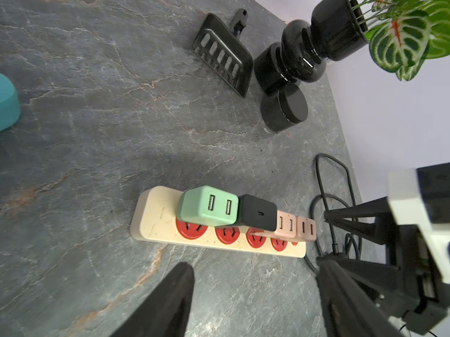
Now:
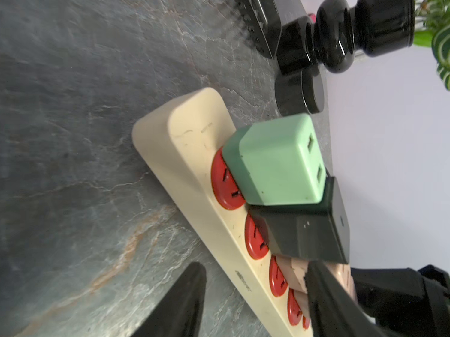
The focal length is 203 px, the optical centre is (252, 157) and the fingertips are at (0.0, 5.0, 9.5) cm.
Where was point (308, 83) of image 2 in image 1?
[285, 101]
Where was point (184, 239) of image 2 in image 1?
[194, 248]
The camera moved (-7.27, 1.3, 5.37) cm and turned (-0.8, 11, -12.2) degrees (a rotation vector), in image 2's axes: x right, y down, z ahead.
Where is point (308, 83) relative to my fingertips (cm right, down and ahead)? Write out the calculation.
Same point in image 1: (285, 101)
Lens distortion: small
With the camera's turn undone = (285, 101) rotated by (0.8, -11, 12.2) degrees = (257, 103)
Parallax in x = 257 - 308 = -51 px
Pixels from centre = 257 - 252 = 5 px
Depth = (focal length * move right - pixels from centre * move ahead) / parallax = (203 * (-7.27) - 5 * 5.37) / (-51) = (-1475.81 - 26.85) / (-51) = -1502.66 / (-51) = 29.5 cm
Right of the camera ≈ 8.2 cm
Down from the camera ≈ -10.2 cm
From the fingertips = (right, down, depth) - fingertips = (8.2, -10.2, 29.5) - (0.0, 5.0, 9.5) = (8.2, -15.2, 20.0) cm
Between the fingers? no
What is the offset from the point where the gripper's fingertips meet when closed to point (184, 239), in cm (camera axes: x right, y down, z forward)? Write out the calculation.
Same point in image 1: (194, 248)
Lens distortion: small
With the camera's turn undone = (194, 248) rotated by (0.8, -11, 12.2) degrees = (130, 233)
Parallax in x = 130 - 184 = -54 px
Pixels from centre = 130 - 252 = -122 px
Depth = (focal length * move right - pixels from centre * move ahead) / parallax = (203 * (-7.27) - (-122) * 5.37) / (-54) = (-1475.81 - (-655.14)) / (-54) = -820.67 / (-54) = 15.2 cm
Right of the camera ≈ -5.2 cm
Down from the camera ≈ 5.8 cm
From the fingertips = (right, down, depth) - fingertips = (-5.2, 5.8, 15.2) - (0.0, 5.0, 9.5) = (-5.2, 0.8, 5.7) cm
Between the fingers? no
